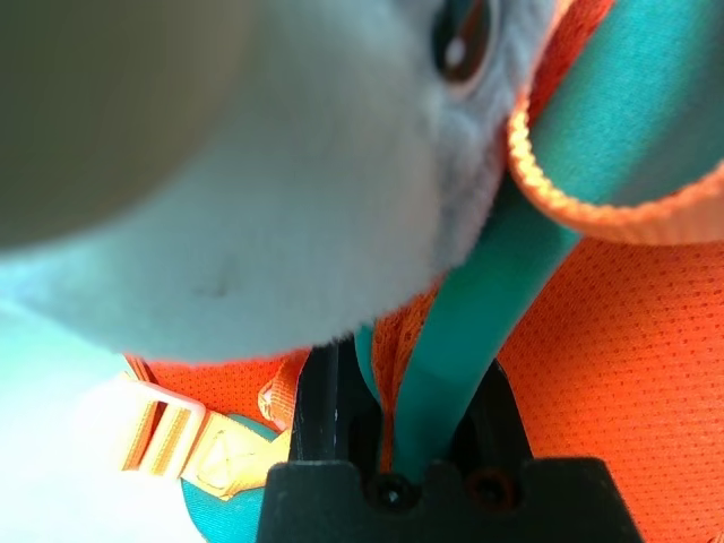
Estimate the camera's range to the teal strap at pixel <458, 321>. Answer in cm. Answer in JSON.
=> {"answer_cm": 7.5}
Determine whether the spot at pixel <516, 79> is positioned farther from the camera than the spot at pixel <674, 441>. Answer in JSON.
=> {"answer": false}
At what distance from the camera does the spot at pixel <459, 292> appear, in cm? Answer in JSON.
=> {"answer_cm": 7.4}
